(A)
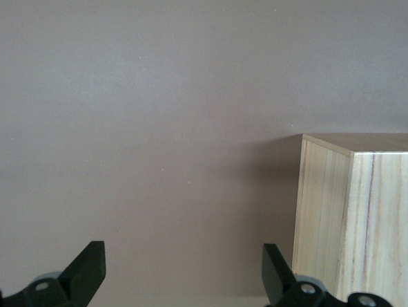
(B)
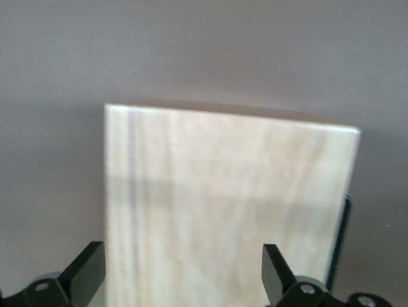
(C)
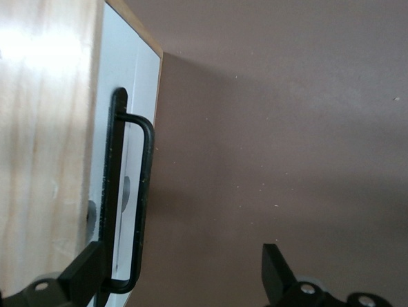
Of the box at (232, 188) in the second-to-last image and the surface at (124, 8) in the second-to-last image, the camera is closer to the box at (232, 188) in the second-to-last image.
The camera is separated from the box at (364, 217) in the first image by 40.4cm.
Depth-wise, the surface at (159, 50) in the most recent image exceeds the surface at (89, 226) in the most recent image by 15.1cm.
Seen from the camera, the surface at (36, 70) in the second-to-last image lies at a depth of 50.1cm.
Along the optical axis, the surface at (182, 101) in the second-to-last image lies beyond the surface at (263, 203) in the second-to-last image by 19.5cm.
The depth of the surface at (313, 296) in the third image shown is 10.0cm.
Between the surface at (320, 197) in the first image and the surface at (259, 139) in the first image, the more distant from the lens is the surface at (259, 139) in the first image.
